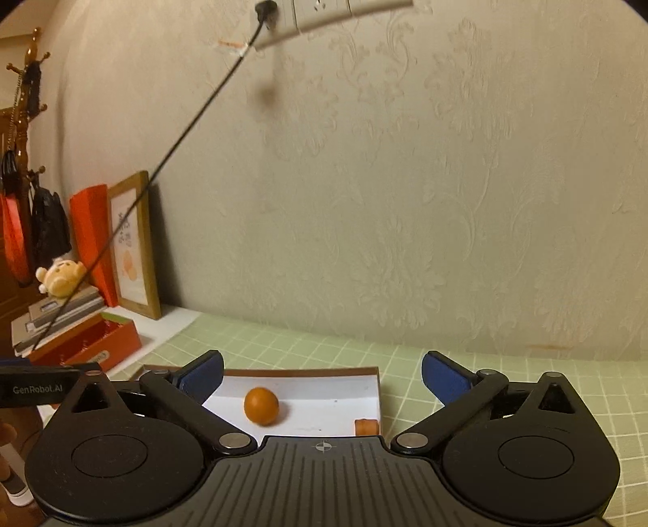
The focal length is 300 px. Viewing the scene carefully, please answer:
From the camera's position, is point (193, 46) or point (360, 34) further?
point (193, 46)

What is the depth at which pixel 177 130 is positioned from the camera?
1.709 feet

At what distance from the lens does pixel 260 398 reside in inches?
12.18

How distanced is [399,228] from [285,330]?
10.04 inches

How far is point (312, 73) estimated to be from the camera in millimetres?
366

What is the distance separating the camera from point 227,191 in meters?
0.512

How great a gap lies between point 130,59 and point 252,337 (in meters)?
0.792

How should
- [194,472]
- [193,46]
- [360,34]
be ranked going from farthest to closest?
1. [193,46]
2. [360,34]
3. [194,472]

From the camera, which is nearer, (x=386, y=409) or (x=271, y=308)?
(x=386, y=409)

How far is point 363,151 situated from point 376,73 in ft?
0.370

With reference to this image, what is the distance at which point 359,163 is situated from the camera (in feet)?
1.278

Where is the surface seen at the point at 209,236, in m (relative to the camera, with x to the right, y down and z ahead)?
(-0.227, -0.086, 0.572)

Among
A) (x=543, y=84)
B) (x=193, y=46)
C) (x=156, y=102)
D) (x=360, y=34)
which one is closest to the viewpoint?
(x=543, y=84)

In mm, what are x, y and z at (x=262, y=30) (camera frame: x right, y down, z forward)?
(-99, -401, 358)

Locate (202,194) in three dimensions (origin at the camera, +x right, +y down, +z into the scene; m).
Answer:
(-0.237, -0.166, 0.545)

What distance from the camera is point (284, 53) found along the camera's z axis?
0.369 meters

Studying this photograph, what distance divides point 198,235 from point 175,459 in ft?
1.978

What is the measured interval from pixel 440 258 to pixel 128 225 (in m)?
0.690

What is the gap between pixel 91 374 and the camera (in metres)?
0.074

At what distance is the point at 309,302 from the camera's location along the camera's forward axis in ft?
1.679

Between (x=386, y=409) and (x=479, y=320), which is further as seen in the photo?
(x=479, y=320)

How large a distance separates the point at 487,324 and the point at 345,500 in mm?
408

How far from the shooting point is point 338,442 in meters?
0.058
